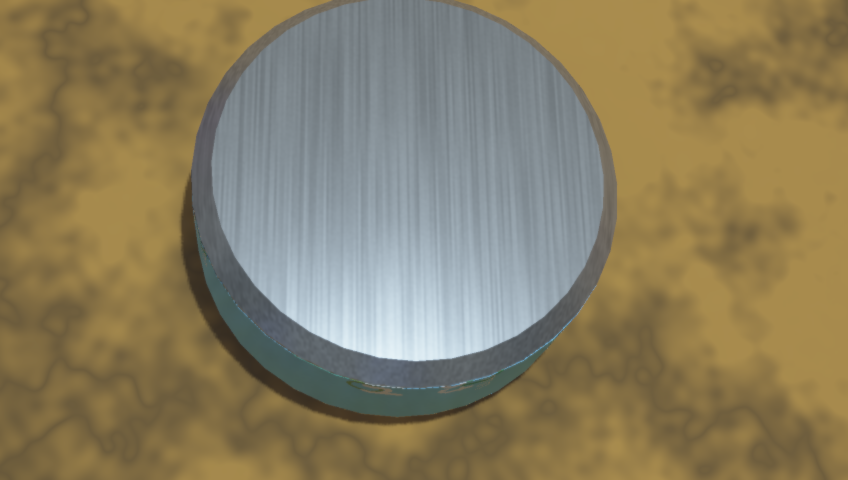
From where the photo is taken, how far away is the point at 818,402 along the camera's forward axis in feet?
0.845

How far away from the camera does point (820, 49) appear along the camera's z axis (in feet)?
0.954

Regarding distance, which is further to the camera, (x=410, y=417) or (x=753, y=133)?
(x=753, y=133)

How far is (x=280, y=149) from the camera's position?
223mm

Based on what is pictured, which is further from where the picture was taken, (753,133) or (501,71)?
(753,133)

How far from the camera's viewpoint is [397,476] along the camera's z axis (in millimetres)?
239

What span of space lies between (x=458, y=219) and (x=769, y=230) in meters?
0.088

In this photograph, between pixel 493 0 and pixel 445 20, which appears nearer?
pixel 445 20

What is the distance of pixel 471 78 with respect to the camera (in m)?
0.234

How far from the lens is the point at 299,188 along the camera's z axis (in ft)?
0.725

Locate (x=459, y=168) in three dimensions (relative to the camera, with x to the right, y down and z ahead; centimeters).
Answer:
(0.7, -1.4, 22.7)

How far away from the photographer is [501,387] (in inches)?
9.54

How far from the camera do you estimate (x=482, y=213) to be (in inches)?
8.83

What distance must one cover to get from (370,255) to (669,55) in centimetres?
10.8

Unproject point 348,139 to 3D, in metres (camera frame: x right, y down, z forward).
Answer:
(-0.015, -0.020, 0.226)

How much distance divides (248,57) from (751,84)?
5.01 inches

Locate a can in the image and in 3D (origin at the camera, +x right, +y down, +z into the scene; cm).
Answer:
(400, 203), at (-0.5, -0.7, 22.3)

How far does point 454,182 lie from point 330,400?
5.1 centimetres
